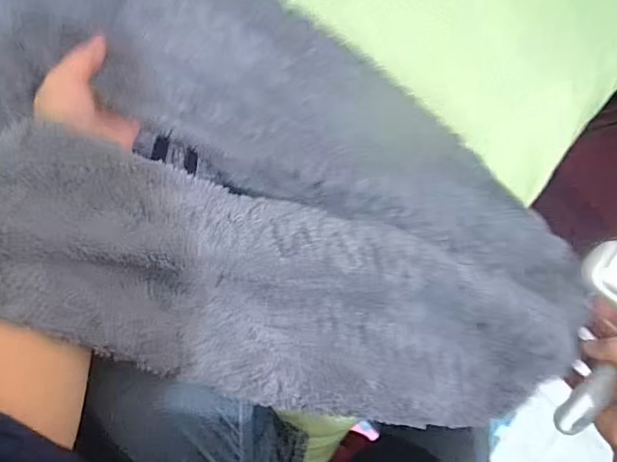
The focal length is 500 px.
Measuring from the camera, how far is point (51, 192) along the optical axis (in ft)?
0.956

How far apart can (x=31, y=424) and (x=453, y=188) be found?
42.0 cm

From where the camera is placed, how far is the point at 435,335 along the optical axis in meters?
0.461

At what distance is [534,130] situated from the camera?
667 millimetres

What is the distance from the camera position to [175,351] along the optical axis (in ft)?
1.081

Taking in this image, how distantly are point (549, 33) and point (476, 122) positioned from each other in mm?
138

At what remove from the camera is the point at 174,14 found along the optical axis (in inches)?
16.14

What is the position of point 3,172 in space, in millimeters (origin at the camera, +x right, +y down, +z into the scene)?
(-191, -36, 285)

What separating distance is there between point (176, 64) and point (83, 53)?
0.079 meters

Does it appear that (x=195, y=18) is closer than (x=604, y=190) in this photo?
Yes

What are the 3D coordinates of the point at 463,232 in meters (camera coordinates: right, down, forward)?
(0.144, 0.004, 0.517)

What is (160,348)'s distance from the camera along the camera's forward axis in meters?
0.324

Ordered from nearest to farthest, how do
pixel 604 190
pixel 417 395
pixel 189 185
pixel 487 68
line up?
1. pixel 189 185
2. pixel 417 395
3. pixel 487 68
4. pixel 604 190

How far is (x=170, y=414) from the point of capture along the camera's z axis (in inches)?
13.91

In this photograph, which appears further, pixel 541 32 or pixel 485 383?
pixel 541 32

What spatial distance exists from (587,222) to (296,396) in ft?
2.898

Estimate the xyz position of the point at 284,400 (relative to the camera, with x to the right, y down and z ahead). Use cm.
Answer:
(-2.2, 13.7, 39.5)

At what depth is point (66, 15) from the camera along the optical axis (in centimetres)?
35.6

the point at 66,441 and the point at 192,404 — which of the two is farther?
the point at 192,404

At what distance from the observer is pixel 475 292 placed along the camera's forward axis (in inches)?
18.09

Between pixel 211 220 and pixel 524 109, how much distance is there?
1.546 feet

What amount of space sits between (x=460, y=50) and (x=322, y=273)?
37.2cm

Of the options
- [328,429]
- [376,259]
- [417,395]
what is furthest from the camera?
[328,429]
